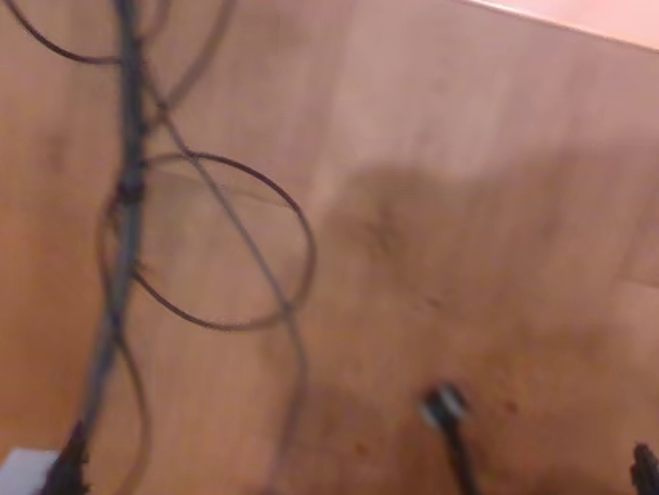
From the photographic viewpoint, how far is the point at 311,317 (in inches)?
46.61

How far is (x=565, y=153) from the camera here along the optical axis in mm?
1064

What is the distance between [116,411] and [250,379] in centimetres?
18.3

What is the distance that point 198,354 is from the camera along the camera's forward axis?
122.5 cm

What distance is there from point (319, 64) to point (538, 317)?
390 millimetres

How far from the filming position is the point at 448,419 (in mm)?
1180

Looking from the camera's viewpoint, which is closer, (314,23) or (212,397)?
(314,23)

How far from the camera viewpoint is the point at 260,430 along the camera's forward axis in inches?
49.37

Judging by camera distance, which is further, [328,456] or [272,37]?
[328,456]

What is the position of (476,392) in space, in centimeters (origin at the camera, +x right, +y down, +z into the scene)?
(18.0, 17.7, 118.3)

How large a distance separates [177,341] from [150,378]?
65 mm

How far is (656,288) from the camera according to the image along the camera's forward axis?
3.609ft

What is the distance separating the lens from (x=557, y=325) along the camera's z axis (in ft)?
3.727

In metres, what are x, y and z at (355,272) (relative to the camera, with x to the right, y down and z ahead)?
(0.031, 0.030, 1.155)

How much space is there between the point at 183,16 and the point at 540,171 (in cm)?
43.1

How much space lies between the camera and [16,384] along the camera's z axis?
130.0cm

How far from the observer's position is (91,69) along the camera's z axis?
113.3 cm

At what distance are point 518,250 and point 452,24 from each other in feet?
0.882

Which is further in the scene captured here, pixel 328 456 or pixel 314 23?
pixel 328 456

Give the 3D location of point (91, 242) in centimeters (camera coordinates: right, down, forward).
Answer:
(-29.4, -0.6, 121.4)

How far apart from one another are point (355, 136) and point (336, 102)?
0.143ft
